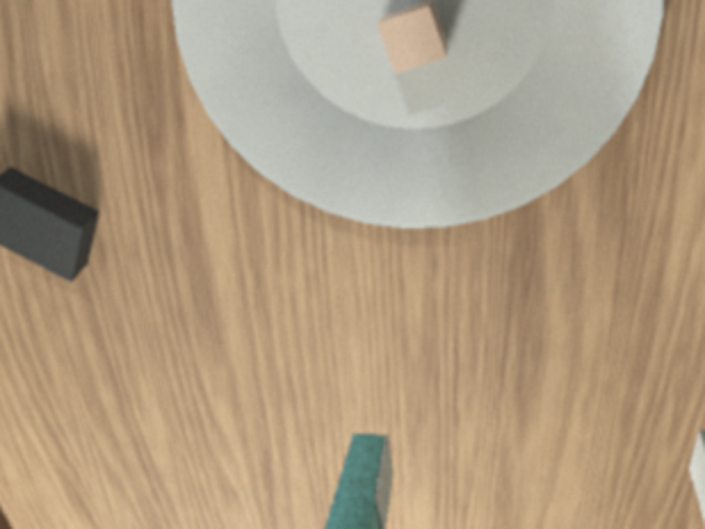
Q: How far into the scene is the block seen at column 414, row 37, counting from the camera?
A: approx. 308 mm
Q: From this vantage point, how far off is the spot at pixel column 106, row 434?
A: approx. 505 mm
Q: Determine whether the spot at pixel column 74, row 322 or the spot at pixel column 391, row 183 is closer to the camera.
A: the spot at pixel column 391, row 183
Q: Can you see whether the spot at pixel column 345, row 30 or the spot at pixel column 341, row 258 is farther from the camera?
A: the spot at pixel column 341, row 258
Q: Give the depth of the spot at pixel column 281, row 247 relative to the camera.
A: approx. 404 mm
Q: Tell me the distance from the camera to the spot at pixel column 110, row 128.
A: approx. 386 mm
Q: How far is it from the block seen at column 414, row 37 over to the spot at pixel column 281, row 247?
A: approx. 149 mm
